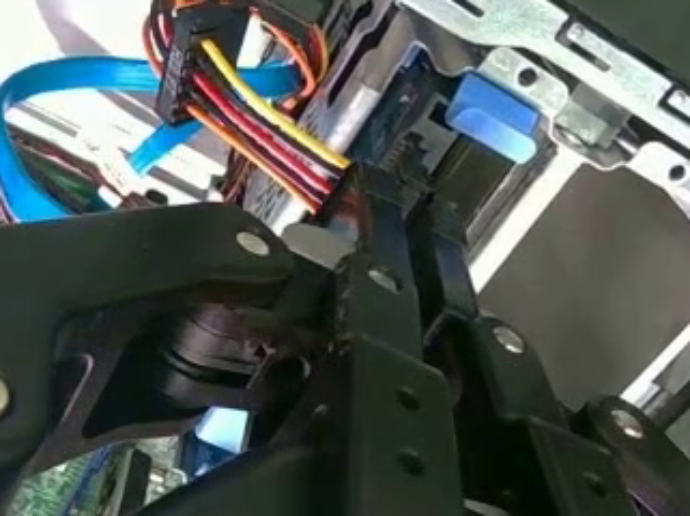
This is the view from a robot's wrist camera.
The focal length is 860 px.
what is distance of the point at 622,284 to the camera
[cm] Approximately 22.4cm
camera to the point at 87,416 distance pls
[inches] Approximately 4.0in
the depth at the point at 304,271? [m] Approximately 0.125m
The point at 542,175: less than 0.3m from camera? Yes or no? Yes
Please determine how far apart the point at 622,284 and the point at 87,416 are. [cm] Approximately 16.0cm
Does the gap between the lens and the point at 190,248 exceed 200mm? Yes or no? No
